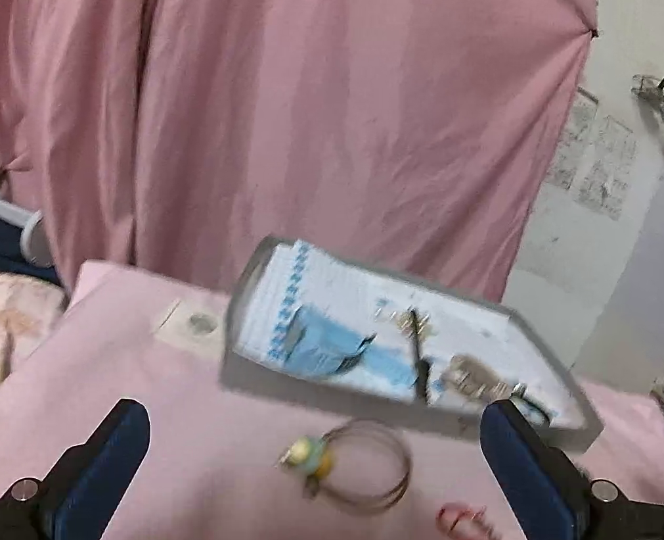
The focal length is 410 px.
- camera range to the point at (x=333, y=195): 854 millimetres
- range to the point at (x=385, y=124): 785 millimetres
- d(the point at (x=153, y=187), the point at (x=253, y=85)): 298 millimetres
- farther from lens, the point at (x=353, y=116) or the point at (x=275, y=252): the point at (x=353, y=116)
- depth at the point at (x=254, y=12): 714 millimetres
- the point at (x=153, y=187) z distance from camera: 731 millimetres
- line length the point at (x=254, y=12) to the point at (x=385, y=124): 371 millimetres
